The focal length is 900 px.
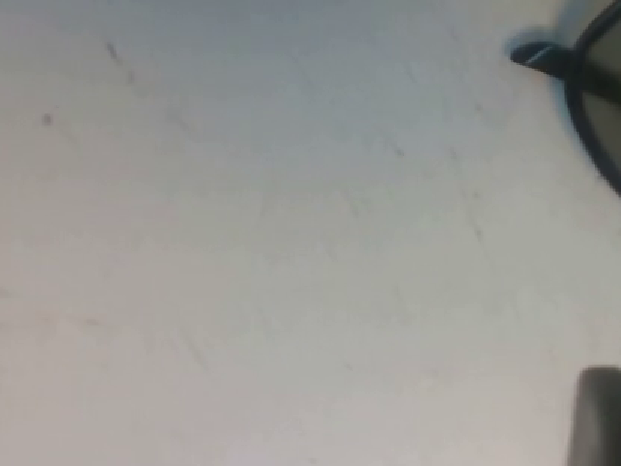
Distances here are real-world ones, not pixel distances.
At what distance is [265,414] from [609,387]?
0.471ft

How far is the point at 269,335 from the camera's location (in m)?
0.237

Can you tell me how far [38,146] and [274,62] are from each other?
64 mm

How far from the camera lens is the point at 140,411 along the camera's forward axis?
23.7 centimetres

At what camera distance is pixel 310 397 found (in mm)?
237

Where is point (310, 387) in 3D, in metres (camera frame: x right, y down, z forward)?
(0.000, 0.041, 0.237)

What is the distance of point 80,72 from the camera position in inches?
9.29

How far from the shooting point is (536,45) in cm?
23.4

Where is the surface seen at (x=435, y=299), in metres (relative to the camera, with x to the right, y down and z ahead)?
(0.033, 0.018, 0.236)

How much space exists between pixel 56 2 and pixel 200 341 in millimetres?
94

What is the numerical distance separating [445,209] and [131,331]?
88 millimetres

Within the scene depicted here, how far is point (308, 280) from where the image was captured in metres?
0.236

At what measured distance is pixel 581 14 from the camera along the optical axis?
0.767 ft

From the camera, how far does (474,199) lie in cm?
23.6

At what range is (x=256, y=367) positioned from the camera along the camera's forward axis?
237mm

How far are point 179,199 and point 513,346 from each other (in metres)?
0.096

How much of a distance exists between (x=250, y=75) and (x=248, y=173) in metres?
0.025

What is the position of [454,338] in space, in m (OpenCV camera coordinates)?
(0.038, 0.028, 0.236)
